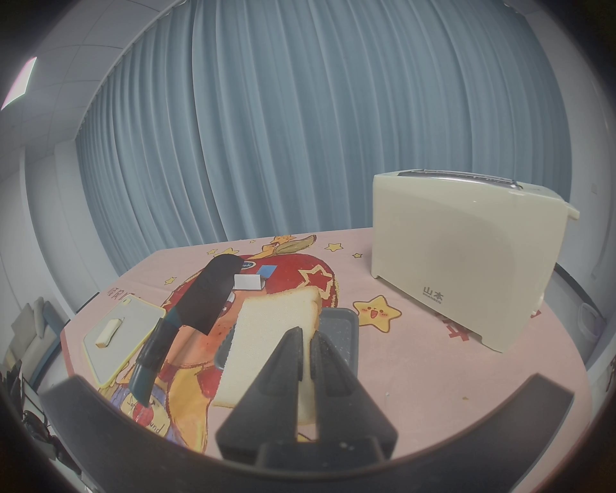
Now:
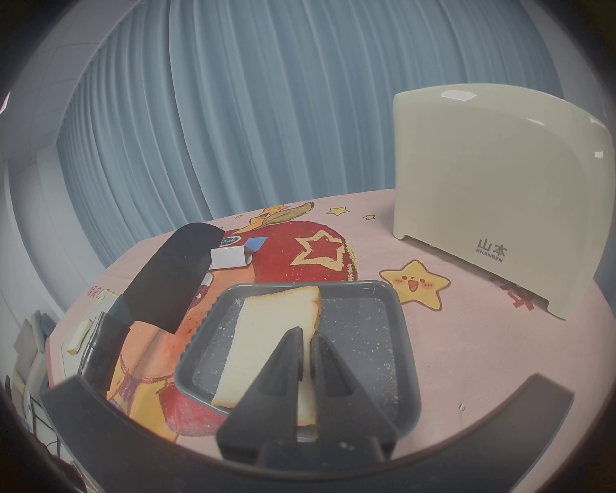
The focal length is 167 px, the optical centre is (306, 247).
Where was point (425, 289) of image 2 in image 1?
[381, 317]
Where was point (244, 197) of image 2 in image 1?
[255, 217]
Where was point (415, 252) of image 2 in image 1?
[383, 289]
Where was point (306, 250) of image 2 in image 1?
[305, 281]
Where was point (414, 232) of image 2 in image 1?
[383, 274]
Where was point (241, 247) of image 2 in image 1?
[257, 275]
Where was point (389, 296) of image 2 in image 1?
[353, 319]
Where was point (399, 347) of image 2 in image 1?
[352, 351]
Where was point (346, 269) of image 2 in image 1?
[331, 298]
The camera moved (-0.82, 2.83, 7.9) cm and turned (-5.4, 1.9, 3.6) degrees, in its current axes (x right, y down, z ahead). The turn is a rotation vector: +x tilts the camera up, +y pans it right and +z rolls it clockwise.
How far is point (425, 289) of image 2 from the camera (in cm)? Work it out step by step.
Same point in image 1: (381, 317)
Lens distortion: too large to triangulate
Estimated depth ≈ 12.2 cm
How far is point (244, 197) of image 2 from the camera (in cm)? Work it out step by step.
Same point in image 1: (255, 217)
Lens distortion: small
With the camera's turn undone = (255, 217) rotated by (5.4, -1.9, -3.6) degrees = (245, 204)
Disparity in y = 204 − 197 = 7 px, too small to triangulate
Estimated depth ≈ 94.2 cm
